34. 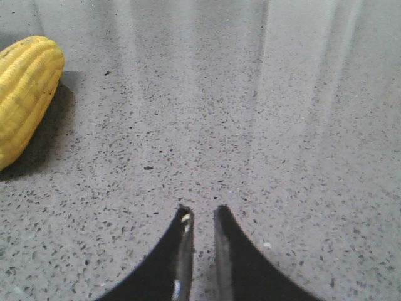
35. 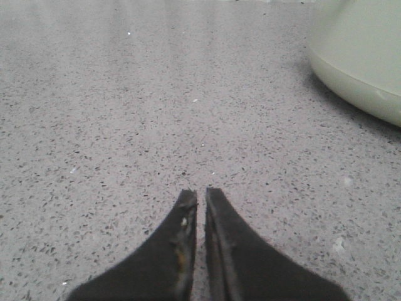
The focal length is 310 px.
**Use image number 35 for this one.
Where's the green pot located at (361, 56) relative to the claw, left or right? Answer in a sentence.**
The green pot located at (361, 56) is positioned to the gripper's right.

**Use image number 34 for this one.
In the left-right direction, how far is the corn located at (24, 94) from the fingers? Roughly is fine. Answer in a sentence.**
Laterally, the corn located at (24, 94) lies away from the gripper tips by 114 mm to the left.

